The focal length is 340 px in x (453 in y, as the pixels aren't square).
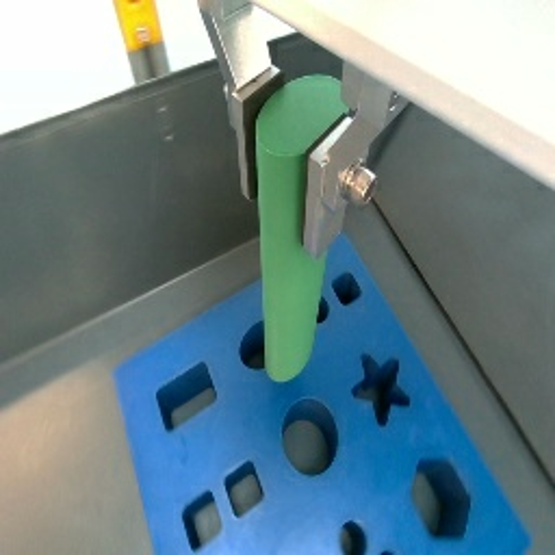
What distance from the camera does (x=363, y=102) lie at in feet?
0.326

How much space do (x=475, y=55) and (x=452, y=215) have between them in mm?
327

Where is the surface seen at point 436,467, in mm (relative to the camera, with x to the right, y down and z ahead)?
(131, 112, 264)

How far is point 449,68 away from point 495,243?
0.317 meters

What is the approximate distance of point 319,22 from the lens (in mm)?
83

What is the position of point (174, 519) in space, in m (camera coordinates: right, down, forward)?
(-0.068, 0.127, 0.235)

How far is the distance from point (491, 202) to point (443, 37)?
319 mm

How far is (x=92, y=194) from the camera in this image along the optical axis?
0.963 feet

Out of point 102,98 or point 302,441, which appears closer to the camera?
point 102,98

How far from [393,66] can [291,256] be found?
0.287 ft

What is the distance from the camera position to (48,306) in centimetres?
32.2

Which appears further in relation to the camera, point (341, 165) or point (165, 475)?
point (165, 475)

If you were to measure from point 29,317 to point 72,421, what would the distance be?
8.6cm

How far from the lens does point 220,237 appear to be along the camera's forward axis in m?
0.374

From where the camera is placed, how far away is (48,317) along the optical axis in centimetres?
32.7

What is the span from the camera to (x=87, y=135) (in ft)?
0.890

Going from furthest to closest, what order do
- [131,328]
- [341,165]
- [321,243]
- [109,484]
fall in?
[131,328], [109,484], [321,243], [341,165]

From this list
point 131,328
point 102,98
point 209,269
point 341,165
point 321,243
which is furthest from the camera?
point 209,269

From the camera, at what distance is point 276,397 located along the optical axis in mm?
271

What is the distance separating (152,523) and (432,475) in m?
0.220

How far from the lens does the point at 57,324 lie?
0.334 meters

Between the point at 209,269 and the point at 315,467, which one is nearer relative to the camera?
the point at 315,467

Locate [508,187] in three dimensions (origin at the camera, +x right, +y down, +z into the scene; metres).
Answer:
(0.225, -0.064, 0.317)
